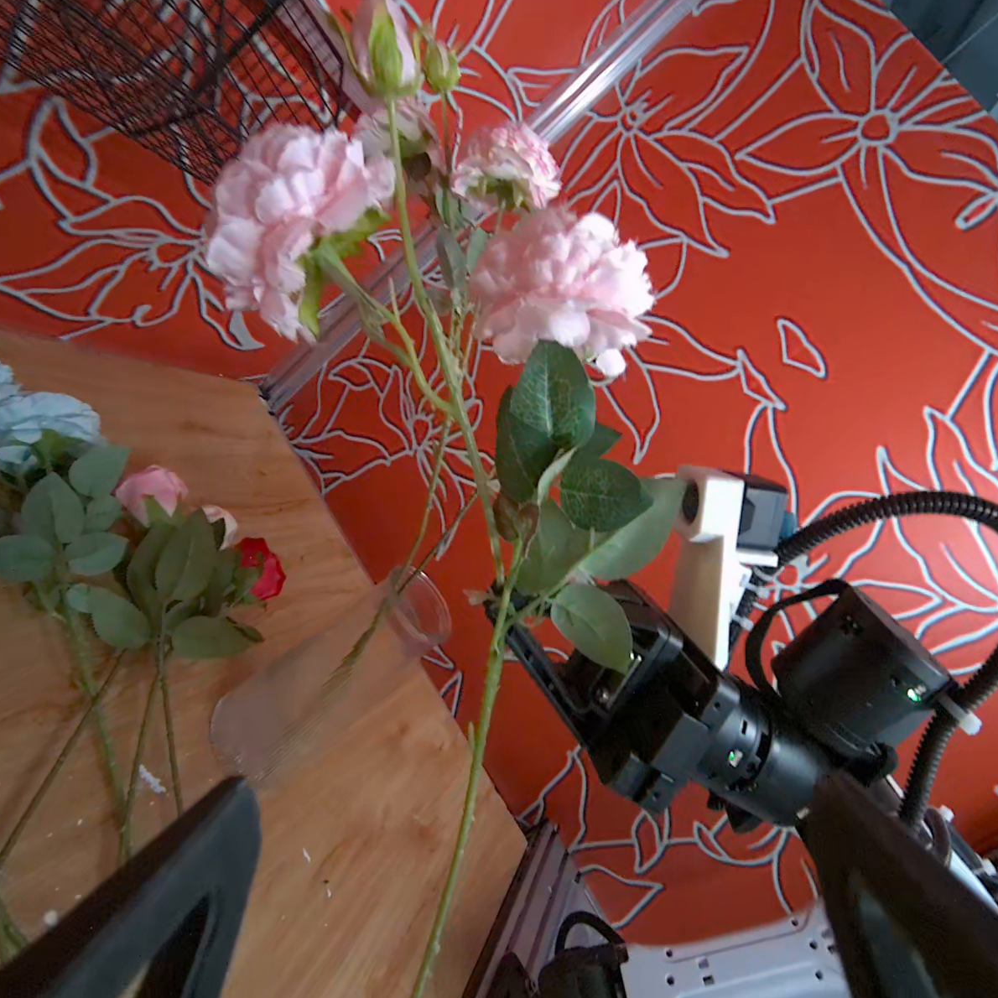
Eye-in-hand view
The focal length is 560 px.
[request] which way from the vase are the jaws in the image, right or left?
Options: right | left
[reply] right
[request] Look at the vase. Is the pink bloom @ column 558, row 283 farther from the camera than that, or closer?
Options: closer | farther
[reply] closer
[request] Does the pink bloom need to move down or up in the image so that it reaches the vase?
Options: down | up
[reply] down
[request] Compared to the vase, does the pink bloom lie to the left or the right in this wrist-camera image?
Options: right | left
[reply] right
